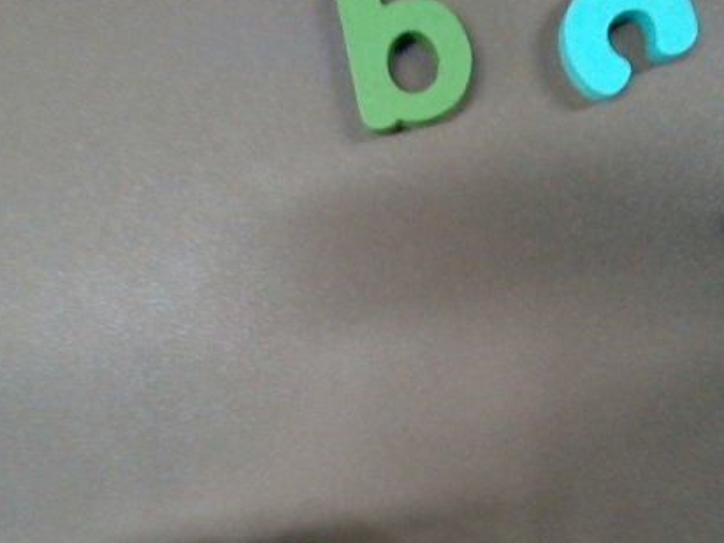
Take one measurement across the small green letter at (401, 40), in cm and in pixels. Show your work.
Real size ≈ 2.3 cm
Edges: (348, 52), (462, 28)
Apparent size = √((462 - 348)² + (52 - 28)²) = 116 px
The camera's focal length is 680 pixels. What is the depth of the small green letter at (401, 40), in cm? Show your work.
Distance from the camera = focal length · real size / apparent size = 680 · 2.3 / 116 = 13.5 cm
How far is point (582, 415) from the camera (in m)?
0.15
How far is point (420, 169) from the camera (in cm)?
14.5
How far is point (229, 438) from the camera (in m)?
0.16
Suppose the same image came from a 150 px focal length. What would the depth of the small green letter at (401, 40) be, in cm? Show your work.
Distance from the camera = focal length · real size / apparent size = 150 · 2.3 / 116 = 3.0 cm
